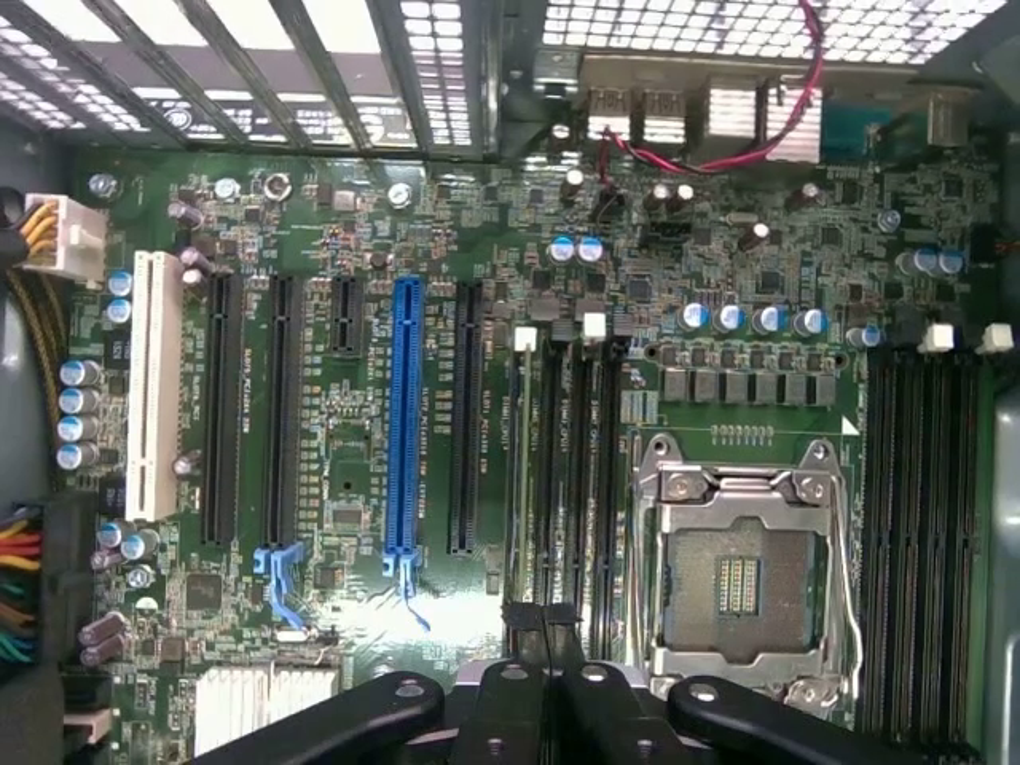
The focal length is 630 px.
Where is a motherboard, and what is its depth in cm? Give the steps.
Location: (455, 391)
Opposite edges: (78, 457), (870, 456)
Span in pixels = sqrt((870 - 78)**2 + (457 - 456)**2) = 792 px
Actual span ~ 27.0 cm
Distance from the camera = focal length * actual span / span in pixels = 630 * 27.0 / 792 = 21.5 cm
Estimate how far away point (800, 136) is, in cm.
18.9
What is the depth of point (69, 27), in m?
0.144
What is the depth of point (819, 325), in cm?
21.0
